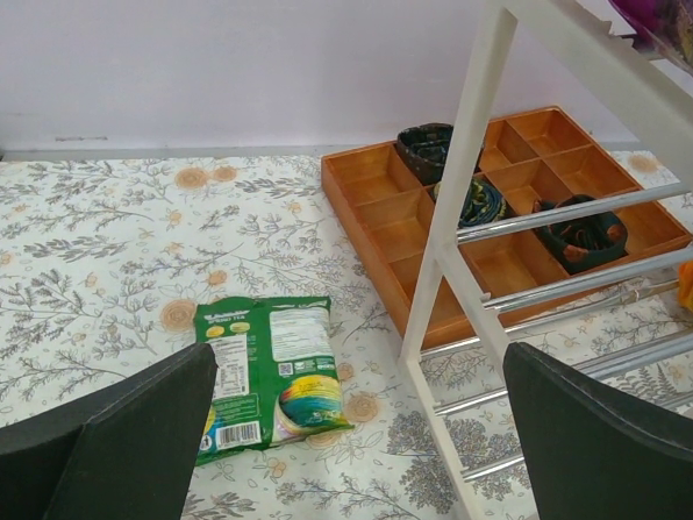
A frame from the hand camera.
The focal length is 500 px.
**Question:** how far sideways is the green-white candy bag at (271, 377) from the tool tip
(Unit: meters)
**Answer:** left by 0.083 m

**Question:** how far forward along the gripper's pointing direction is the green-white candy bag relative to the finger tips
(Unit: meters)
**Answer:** 0.136 m

